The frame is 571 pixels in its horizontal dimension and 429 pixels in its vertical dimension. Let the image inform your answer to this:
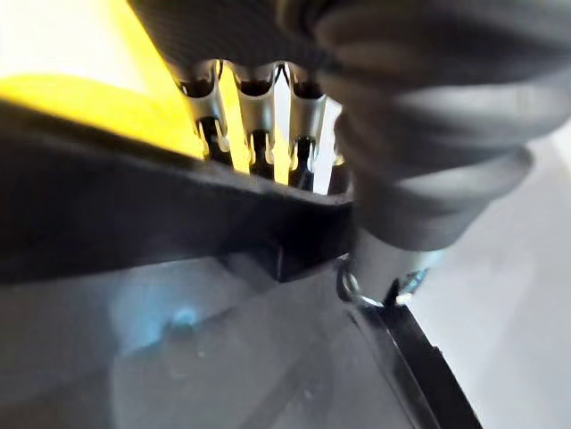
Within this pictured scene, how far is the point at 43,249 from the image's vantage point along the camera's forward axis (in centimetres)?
9.5

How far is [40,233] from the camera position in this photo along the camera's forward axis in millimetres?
87

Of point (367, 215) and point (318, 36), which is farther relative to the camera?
point (367, 215)

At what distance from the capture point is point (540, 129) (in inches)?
2.02

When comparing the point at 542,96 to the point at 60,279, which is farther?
the point at 60,279

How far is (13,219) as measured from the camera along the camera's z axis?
0.07 metres

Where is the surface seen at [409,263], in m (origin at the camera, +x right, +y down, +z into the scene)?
(0.037, 0.013, 0.087)

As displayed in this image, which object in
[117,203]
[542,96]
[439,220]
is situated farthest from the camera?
[117,203]

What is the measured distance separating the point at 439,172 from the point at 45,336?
132 millimetres

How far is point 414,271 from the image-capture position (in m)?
0.09

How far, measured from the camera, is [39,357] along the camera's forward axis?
89mm

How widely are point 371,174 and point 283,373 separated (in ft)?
0.23

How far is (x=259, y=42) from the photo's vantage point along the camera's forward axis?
0.08m

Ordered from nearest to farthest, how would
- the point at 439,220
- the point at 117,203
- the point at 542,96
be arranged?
the point at 542,96 → the point at 439,220 → the point at 117,203

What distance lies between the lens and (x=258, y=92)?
0.12 metres

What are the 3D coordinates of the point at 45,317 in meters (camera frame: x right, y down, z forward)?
(-0.086, 0.033, 0.094)

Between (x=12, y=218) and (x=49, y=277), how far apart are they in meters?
0.05

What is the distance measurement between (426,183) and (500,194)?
1.6 centimetres

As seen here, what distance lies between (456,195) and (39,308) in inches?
5.25

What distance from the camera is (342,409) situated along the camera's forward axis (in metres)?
0.10

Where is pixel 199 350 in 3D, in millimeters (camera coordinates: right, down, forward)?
(-40, 54, 115)

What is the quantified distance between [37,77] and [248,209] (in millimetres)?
167
